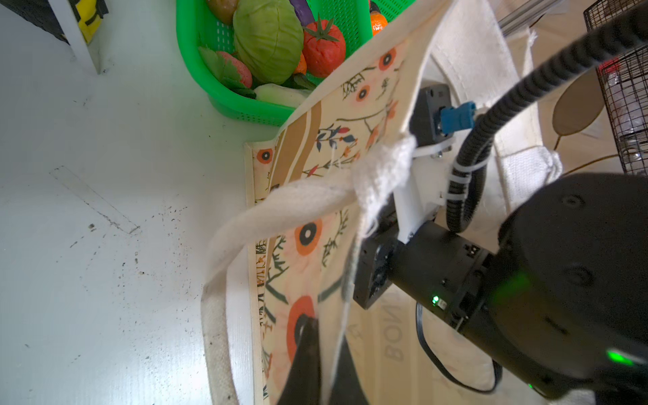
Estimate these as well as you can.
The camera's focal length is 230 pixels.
Operator: Is there more horizontal room between the green plastic basket at (214, 38) and the left edge of the photo than between it and the right edge?
Robot: no
Operator: Suppose the green cabbage was the goal and the gripper had been traveling to the right as the camera sees it. Has it overshot or stopped short?
Robot: overshot
